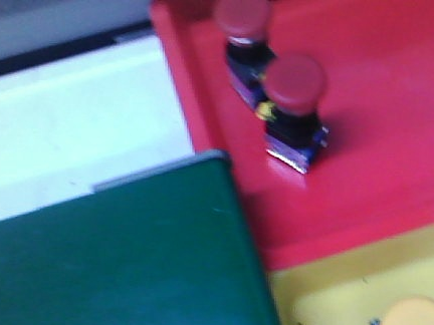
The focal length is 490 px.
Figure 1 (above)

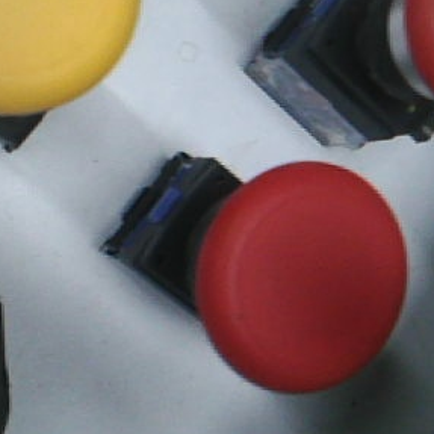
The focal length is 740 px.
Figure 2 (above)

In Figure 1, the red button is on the right.
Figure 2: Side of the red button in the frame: right.
